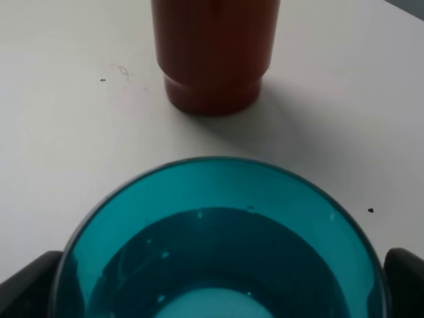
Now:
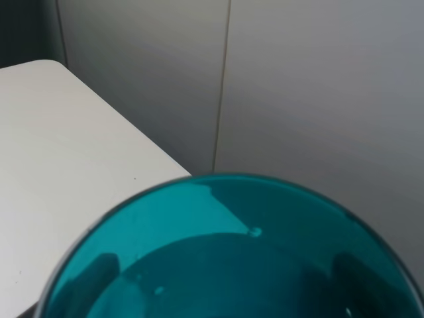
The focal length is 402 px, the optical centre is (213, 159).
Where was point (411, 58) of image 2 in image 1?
out of view
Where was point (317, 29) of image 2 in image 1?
out of view
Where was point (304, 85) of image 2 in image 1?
out of view
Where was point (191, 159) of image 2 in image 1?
out of view
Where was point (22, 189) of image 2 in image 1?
out of view
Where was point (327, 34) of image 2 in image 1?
out of view
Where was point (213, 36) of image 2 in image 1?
out of view
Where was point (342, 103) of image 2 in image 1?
out of view
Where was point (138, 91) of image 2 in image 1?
out of view
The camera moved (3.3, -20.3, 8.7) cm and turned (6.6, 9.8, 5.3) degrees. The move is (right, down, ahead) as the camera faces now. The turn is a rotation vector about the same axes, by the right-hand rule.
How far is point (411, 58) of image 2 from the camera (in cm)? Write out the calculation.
Match in image 1: out of view, so can't triangulate
Depth: about 30.8 cm
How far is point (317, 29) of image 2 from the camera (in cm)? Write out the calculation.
Match in image 1: out of view, so can't triangulate
Depth: about 35.5 cm
